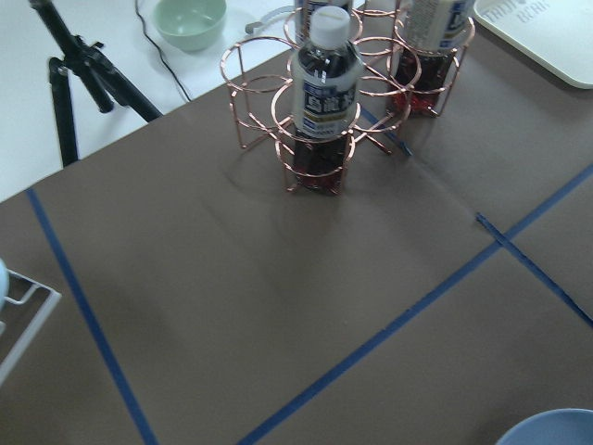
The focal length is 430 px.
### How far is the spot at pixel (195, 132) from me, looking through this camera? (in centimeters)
56.6 centimeters

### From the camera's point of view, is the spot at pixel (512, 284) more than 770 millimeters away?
No

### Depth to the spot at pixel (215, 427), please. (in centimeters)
40.3 centimeters

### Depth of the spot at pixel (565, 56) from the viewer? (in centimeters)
58.3 centimeters

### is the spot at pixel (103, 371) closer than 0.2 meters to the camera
No

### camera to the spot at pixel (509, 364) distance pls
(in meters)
0.412 meters

